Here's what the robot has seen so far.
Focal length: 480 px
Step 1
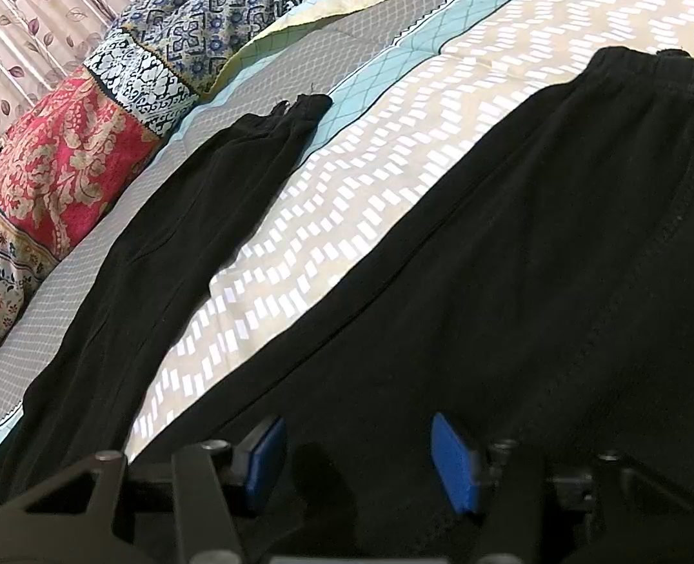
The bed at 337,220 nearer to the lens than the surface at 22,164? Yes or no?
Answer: yes
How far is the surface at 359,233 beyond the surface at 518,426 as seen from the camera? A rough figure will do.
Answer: 0.12 m
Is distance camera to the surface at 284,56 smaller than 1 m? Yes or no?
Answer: yes
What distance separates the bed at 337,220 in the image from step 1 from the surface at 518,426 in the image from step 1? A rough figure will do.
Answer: 0.17 m
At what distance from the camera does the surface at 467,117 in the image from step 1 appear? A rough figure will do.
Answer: 0.25 m
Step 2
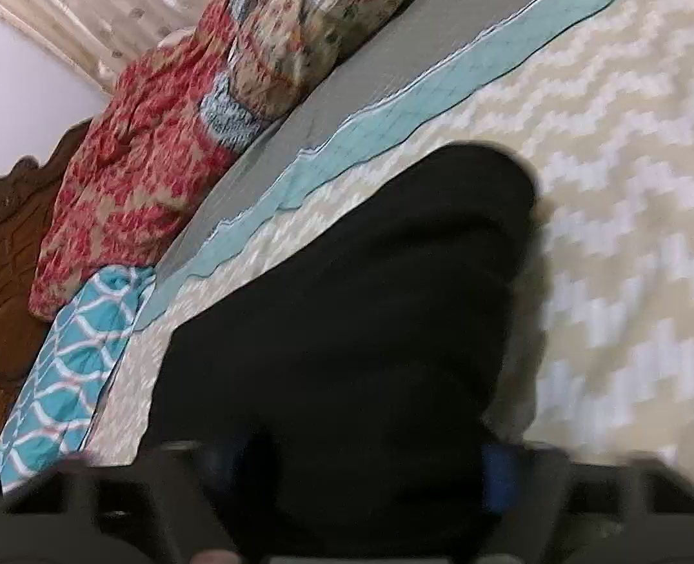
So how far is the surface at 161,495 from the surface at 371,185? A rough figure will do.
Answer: 0.31 m
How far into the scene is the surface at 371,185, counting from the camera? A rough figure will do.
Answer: 0.35 m
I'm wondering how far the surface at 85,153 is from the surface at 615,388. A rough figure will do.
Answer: 1.29 m
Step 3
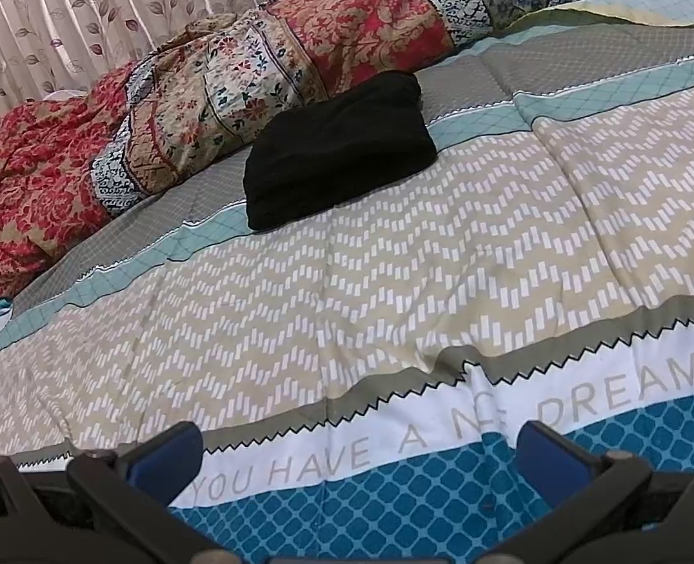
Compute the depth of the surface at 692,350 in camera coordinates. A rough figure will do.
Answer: 0.20 m
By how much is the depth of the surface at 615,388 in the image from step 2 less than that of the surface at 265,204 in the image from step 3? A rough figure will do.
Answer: 0.41 m
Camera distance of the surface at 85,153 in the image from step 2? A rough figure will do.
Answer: 1.10 m
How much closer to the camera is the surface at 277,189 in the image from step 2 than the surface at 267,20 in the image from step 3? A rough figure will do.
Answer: 0.31 m
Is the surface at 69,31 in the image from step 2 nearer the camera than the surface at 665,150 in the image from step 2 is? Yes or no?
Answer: no
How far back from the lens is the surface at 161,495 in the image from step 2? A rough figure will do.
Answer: 0.07 m
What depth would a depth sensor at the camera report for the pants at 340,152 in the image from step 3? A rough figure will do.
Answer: 0.48 m
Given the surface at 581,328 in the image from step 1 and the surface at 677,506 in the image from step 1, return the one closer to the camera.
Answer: the surface at 677,506 in the image from step 1
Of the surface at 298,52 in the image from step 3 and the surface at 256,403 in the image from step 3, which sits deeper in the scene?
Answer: the surface at 298,52 in the image from step 3
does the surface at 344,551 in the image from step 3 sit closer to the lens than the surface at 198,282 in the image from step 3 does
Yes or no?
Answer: yes
